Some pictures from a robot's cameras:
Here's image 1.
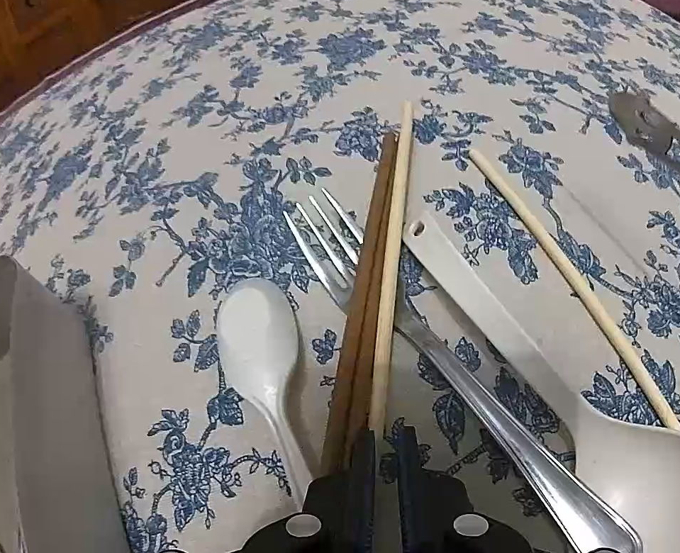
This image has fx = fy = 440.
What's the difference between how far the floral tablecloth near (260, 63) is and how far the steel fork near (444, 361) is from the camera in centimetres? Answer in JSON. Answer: {"result_cm": 15.9}
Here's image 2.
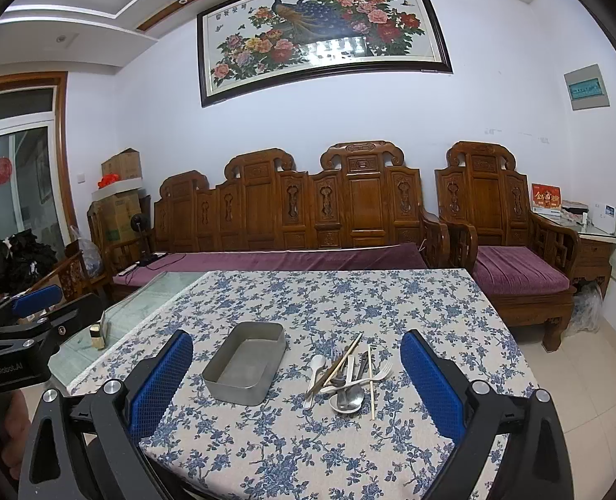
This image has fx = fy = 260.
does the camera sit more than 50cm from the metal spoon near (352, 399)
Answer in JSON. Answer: {"result": false}
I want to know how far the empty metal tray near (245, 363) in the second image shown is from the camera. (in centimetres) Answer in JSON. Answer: {"result_cm": 51.6}
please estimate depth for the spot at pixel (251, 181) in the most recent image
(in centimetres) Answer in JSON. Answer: {"result_cm": 170.1}
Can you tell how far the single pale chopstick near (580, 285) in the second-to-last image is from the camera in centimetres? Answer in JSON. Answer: {"result_cm": 14.7}
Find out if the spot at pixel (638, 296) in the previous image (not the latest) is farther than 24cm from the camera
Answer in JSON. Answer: {"result": false}
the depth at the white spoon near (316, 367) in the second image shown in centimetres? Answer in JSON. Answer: {"result_cm": 47.8}
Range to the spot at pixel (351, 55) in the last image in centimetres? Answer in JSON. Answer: {"result_cm": 130.3}
